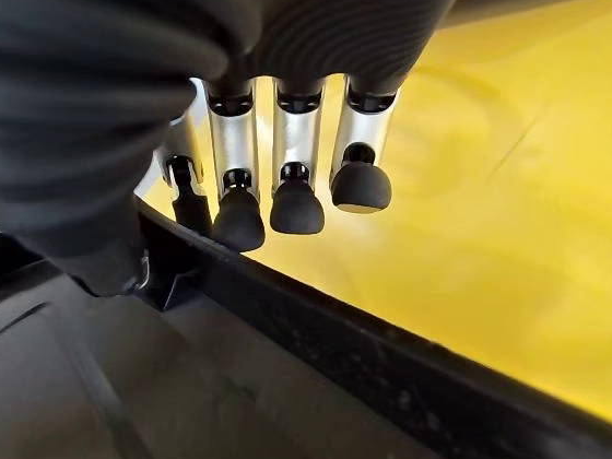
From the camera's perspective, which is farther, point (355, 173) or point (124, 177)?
point (355, 173)

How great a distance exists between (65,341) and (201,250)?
0.213 ft

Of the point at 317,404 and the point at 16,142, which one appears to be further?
the point at 317,404

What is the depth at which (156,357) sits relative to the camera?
0.10 m

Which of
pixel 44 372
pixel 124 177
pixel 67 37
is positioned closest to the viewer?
pixel 67 37

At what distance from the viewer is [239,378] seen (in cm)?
8.5

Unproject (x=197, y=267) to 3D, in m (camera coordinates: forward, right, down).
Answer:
(0.096, -0.031, 0.011)

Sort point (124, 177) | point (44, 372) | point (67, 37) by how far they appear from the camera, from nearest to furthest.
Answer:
point (67, 37) → point (124, 177) → point (44, 372)

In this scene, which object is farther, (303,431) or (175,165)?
(175,165)

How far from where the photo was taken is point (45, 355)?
0.357 ft

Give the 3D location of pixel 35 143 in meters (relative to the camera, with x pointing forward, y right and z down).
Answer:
(0.048, -0.040, -0.013)

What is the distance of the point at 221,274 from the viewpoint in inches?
3.54

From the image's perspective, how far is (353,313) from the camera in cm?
7.0

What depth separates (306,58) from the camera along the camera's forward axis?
0.266 ft

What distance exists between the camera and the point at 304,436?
0.07 m

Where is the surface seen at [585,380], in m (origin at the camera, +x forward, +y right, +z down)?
(0.190, 0.145, 0.079)

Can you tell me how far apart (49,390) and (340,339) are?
3.78 inches

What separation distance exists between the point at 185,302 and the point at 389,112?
3.94 inches

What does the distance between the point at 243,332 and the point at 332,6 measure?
0.253 feet

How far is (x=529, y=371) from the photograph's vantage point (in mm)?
200

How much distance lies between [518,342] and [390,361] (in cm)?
18.6

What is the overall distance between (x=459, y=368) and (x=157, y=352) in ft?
0.26

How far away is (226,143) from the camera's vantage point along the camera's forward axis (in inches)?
5.31
